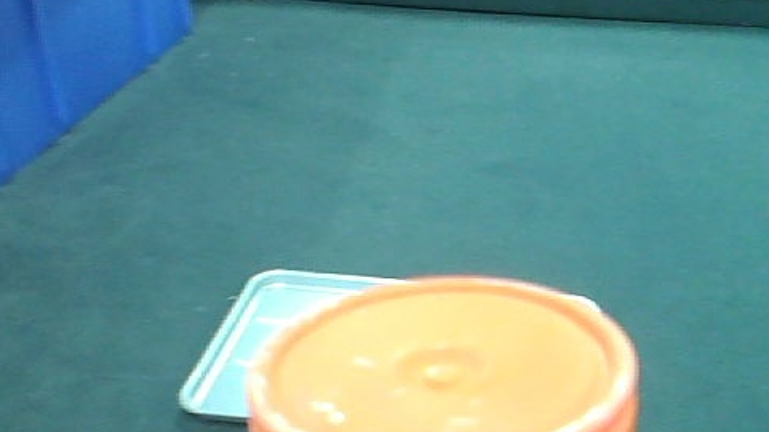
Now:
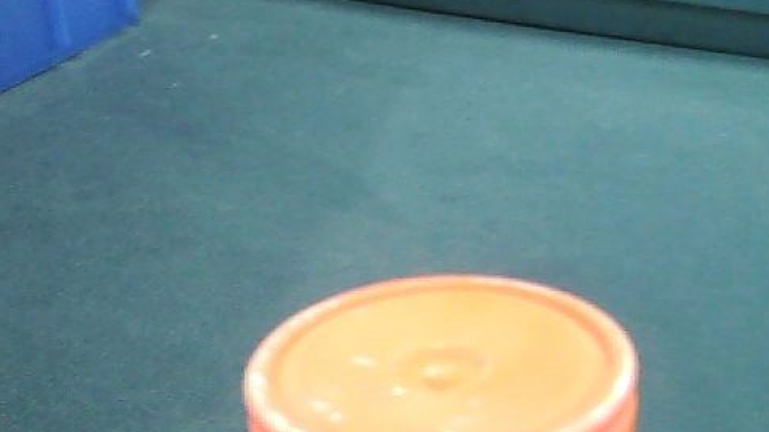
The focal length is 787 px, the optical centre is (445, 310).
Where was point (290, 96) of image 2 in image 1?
[314, 76]
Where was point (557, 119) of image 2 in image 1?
[502, 77]
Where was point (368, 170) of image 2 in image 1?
[376, 119]
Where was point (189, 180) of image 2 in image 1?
[262, 133]
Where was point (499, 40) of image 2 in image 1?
[458, 25]
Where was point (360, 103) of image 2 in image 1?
[363, 77]
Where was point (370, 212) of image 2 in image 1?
[382, 143]
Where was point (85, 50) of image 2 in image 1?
[162, 55]
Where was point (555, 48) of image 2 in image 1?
[500, 27]
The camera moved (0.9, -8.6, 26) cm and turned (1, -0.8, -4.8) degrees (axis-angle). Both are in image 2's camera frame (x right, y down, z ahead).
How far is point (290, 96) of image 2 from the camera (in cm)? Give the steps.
Match in image 1: (314, 76)
Lens distortion: small
Without the rotation = (314, 76) rotated by (-1, 0.8, 4.8) degrees = (345, 82)
Disparity in x = 345 - 290 = 55 px
Pixels from centre = 345 - 445 = -100 px
Depth = (focal length * move right - pixels from centre * move ahead) / disparity = (787 * 0.9 - (-100) * 26) / 55 = (708.3 - (-2600)) / 55 = 3308.3 / 55 = 60.2 cm
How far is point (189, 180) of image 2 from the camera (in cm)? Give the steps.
Match in image 1: (262, 133)
Lens distortion: small
Without the rotation = (262, 133) rotated by (-1, 0.8, 4.8) degrees = (289, 134)
Disparity in x = 289 - 189 = 100 px
Pixels from centre = 289 - 445 = -156 px
Depth = (focal length * move right - pixels from centre * move ahead) / disparity = (787 * 0.9 - (-156) * 26) / 100 = (708.3 - (-4056)) / 100 = 4764.3 / 100 = 47.6 cm
